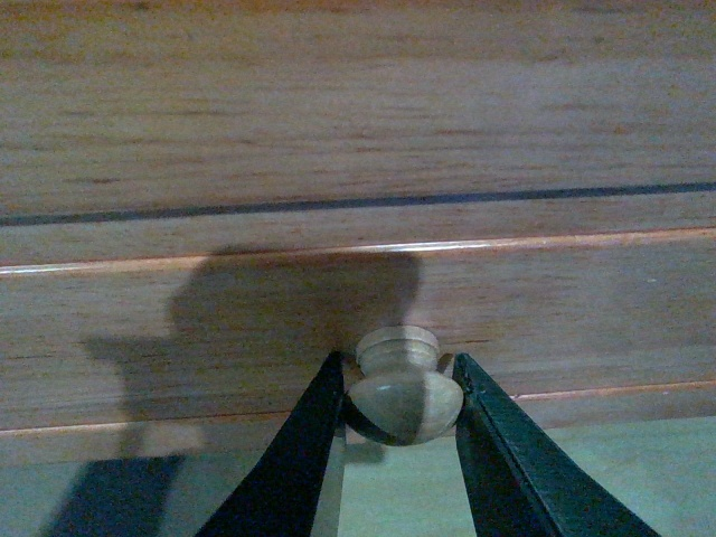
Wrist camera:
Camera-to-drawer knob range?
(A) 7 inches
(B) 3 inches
B
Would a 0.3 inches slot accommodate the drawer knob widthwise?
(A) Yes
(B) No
B
